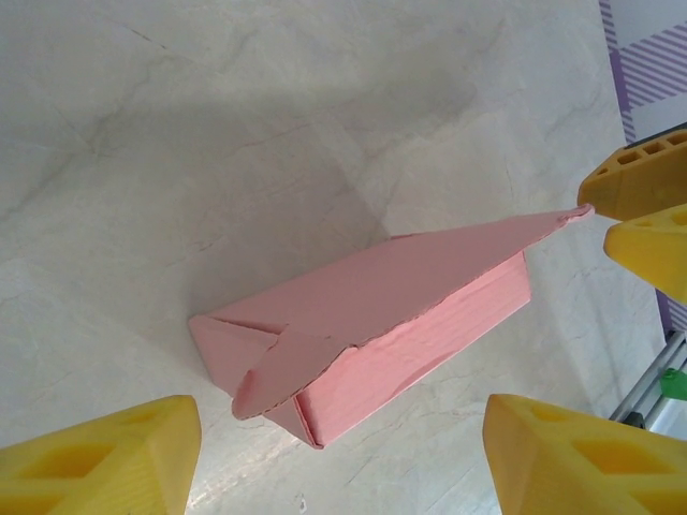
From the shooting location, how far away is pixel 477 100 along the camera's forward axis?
381 millimetres

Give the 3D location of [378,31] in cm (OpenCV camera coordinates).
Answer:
(3.1, -17.2, 31.6)

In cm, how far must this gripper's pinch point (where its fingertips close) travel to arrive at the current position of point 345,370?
6.1

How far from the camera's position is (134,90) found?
21.5cm

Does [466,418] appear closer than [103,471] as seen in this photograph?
No

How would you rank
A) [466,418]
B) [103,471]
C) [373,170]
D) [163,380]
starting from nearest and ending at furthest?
[103,471]
[163,380]
[373,170]
[466,418]

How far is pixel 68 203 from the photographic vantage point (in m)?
0.20

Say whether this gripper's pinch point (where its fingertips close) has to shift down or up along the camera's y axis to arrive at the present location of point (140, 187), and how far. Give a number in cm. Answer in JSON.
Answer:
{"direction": "up", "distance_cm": 7.2}

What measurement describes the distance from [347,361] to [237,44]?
0.20 m

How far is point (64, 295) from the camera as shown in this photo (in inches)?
7.59

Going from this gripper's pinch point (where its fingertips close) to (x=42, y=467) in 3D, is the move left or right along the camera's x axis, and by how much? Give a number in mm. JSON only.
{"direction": "left", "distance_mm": 47}

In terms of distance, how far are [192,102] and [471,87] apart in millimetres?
258

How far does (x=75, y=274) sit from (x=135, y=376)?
0.06 meters

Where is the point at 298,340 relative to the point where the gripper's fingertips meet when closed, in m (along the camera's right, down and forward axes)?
(-0.014, -0.007, 0.050)

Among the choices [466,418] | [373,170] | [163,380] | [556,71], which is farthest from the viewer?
[556,71]

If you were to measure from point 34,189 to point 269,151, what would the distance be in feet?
0.40

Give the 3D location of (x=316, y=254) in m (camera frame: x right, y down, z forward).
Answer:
(-0.014, -0.003, 0.273)

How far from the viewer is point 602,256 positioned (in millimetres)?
508

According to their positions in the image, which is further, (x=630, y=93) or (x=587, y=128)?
(x=630, y=93)

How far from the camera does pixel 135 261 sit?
0.21 m

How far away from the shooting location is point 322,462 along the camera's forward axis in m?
0.27

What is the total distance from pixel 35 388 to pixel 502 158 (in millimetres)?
392

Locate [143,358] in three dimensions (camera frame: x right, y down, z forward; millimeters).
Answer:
(-98, 50, 211)

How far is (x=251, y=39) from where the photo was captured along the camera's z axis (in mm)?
255

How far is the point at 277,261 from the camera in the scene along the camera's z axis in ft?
0.84

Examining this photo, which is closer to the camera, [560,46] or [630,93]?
[560,46]
